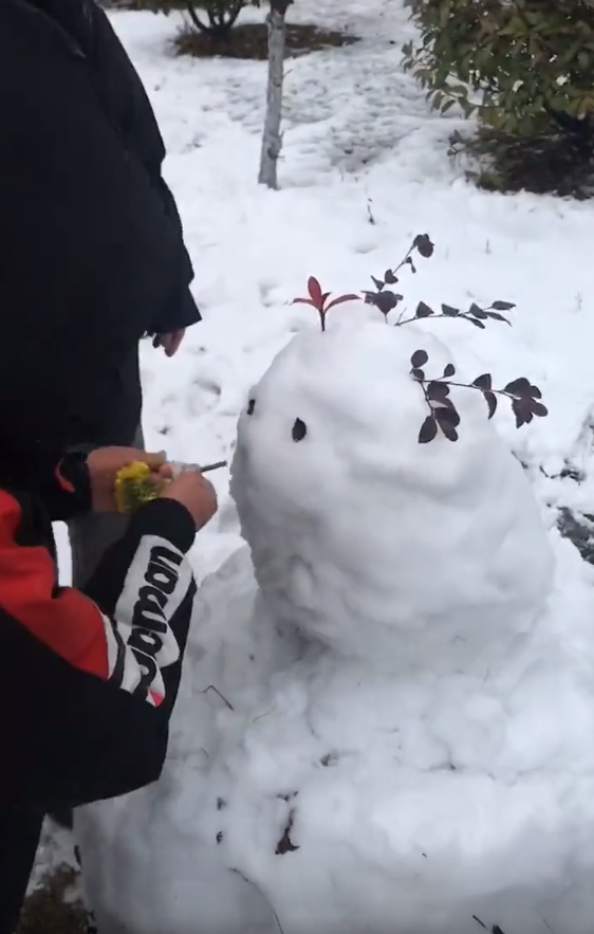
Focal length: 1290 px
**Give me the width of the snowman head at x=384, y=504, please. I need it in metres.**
0.443

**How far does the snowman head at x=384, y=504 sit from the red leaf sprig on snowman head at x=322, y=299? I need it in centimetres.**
27.2

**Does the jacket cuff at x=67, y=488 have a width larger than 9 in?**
no

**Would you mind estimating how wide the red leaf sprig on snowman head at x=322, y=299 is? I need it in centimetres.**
8.5

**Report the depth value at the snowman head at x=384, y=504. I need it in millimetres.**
1570

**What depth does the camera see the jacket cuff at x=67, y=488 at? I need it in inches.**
64.7

